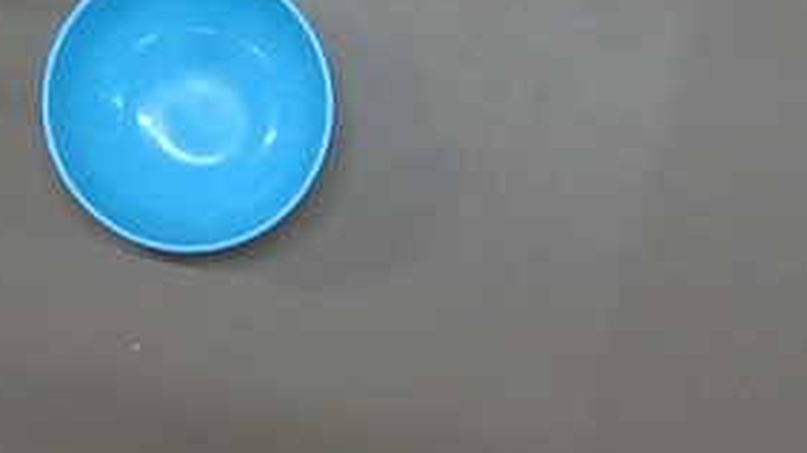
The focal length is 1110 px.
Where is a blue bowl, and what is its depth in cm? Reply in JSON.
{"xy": [186, 75], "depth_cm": 53.9}
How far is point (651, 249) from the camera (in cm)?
56.3
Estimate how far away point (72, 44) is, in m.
0.507
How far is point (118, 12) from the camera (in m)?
0.512
